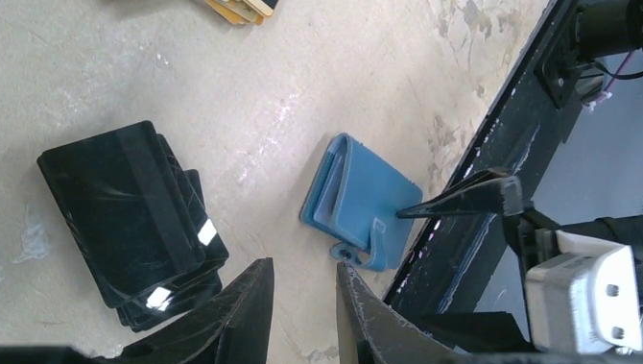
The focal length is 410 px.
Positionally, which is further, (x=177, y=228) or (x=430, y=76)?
(x=430, y=76)

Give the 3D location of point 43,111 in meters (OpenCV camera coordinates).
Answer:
(-0.147, -0.037, 0.219)

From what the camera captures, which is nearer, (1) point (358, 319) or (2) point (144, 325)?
(1) point (358, 319)

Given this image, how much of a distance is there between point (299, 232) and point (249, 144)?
0.255 ft

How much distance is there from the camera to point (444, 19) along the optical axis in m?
0.39

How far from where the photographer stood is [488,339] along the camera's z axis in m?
0.28

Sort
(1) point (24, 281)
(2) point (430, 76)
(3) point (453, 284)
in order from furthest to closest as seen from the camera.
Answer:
(3) point (453, 284)
(2) point (430, 76)
(1) point (24, 281)

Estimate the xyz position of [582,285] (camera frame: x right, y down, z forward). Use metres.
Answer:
(0.113, 0.045, 0.174)

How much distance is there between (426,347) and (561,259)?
0.16 m

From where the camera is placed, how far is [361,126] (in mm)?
341

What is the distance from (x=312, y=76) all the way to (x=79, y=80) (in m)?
0.15

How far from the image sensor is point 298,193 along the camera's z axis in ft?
1.02

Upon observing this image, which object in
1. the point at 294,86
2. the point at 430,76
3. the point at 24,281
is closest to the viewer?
the point at 24,281

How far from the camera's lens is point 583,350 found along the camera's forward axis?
17.2cm

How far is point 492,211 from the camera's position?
0.26 meters

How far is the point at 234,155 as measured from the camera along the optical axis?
28.0cm

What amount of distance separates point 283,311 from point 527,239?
18.0 centimetres

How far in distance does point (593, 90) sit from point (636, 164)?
0.21 meters

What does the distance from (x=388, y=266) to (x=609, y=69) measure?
0.44m

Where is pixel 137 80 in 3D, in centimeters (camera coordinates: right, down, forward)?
(-10.7, -5.9, 24.4)

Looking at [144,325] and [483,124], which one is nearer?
[144,325]

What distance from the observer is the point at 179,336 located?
79mm

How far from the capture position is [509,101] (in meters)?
0.45
